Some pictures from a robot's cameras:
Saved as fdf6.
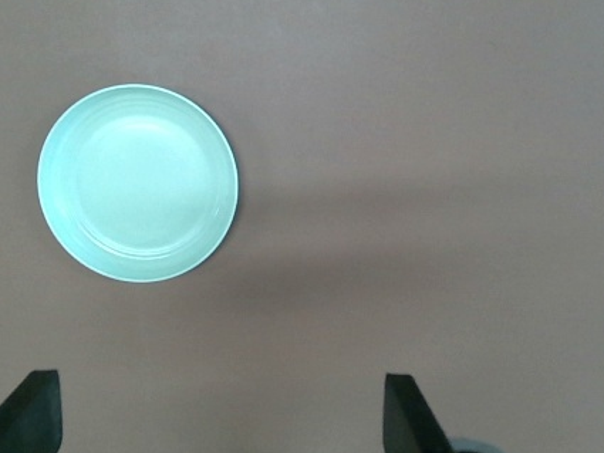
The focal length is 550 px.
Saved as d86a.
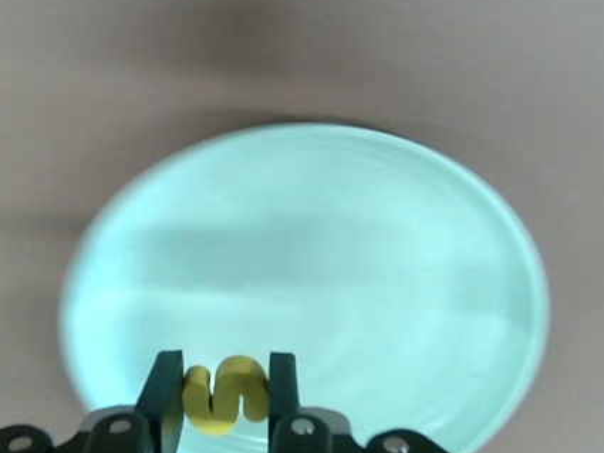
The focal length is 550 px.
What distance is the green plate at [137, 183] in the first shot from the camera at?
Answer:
about 55.0 centimetres
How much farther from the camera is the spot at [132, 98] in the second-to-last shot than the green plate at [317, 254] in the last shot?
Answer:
28.8 centimetres
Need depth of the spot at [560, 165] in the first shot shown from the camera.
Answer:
about 57.2 centimetres
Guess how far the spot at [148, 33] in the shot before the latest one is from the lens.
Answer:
about 52.3 centimetres
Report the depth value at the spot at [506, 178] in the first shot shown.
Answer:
about 57.2 centimetres
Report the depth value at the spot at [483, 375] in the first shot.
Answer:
about 61.9 centimetres
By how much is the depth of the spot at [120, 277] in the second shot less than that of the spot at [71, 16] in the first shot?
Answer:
28.4 centimetres
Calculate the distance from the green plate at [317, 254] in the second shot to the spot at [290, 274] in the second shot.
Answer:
about 1.5 centimetres
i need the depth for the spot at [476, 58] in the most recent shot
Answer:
about 21.1 centimetres
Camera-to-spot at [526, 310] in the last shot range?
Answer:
about 24.1 centimetres
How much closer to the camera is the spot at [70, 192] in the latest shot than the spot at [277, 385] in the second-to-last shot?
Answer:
38.7 centimetres
